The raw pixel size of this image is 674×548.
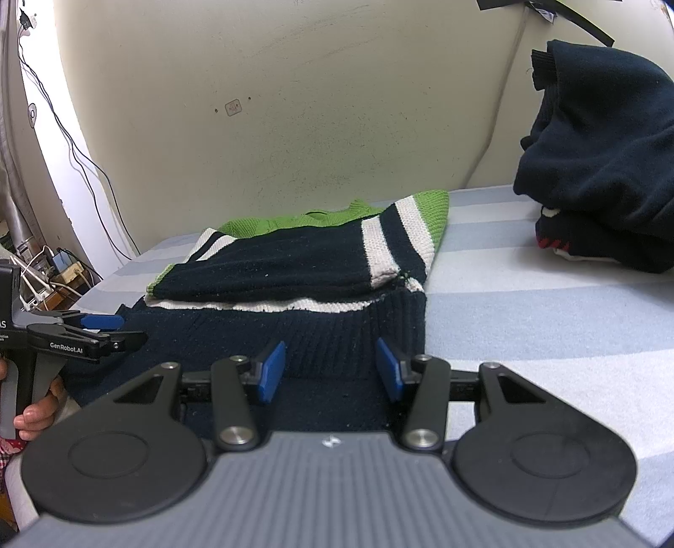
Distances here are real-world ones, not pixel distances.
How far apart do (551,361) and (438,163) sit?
10.51 inches

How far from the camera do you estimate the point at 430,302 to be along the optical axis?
8.09 inches

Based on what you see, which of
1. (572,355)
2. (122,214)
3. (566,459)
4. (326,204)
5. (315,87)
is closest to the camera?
(566,459)

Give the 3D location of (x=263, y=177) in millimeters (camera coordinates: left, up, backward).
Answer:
(121, 155, -450)

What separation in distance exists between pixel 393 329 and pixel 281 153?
33.9 centimetres

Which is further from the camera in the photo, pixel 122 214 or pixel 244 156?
pixel 122 214

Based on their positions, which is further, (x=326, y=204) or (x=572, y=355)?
(x=326, y=204)

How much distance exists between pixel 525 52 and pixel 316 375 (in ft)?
1.20

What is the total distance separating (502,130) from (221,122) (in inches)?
15.71

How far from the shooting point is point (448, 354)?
0.547 feet

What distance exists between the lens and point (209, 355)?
187 millimetres

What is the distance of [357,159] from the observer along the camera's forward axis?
1.231 ft

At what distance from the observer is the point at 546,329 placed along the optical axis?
0.16 meters

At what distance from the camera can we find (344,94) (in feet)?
1.09

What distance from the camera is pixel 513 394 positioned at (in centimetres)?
7.7

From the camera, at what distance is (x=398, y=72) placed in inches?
11.57

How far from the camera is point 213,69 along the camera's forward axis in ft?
1.21

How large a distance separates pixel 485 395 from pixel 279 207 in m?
0.44

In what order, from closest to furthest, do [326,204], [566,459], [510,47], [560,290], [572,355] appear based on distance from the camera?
[566,459] < [572,355] < [560,290] < [510,47] < [326,204]

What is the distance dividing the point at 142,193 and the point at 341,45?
55.7cm

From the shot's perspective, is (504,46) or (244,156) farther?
(244,156)

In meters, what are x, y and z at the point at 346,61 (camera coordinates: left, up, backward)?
(-0.004, 0.258, -0.307)

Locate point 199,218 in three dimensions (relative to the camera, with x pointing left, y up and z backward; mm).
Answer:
(280, 119, -564)
